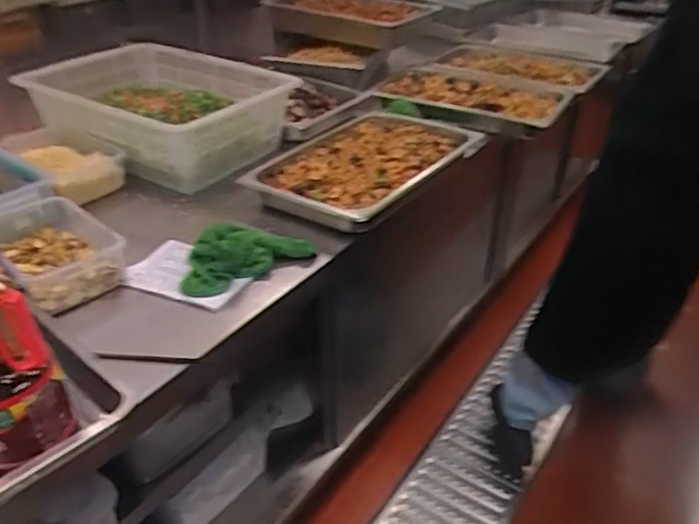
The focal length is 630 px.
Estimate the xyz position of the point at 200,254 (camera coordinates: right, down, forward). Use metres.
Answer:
(-0.255, -0.013, 1.082)

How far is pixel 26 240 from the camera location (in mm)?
1106

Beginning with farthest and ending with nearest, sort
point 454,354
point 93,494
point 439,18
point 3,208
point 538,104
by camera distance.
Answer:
point 454,354, point 439,18, point 538,104, point 3,208, point 93,494

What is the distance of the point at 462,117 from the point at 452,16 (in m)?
0.58

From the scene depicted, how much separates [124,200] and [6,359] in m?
0.65

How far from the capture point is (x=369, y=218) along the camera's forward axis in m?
1.15

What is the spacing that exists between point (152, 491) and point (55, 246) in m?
0.47

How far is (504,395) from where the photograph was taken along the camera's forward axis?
68.27 inches

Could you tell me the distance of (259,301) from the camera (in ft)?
3.34

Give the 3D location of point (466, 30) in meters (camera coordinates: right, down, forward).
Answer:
(0.387, -0.766, 2.055)

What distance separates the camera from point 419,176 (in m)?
1.27

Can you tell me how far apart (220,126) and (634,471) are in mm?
1326

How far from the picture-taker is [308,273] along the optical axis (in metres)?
1.11

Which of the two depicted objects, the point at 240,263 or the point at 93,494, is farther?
the point at 240,263

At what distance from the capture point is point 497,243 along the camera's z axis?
211.9 cm

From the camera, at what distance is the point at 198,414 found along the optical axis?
3.561 feet

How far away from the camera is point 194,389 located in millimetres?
962

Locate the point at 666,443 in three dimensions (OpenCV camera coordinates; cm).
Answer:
(82.8, 47.3, 160.7)

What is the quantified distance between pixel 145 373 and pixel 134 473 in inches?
11.03

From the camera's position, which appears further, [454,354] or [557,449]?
[454,354]

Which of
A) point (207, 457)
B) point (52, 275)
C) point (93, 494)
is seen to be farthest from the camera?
point (207, 457)

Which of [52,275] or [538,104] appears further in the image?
[538,104]

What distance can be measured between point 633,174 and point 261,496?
113.0 centimetres
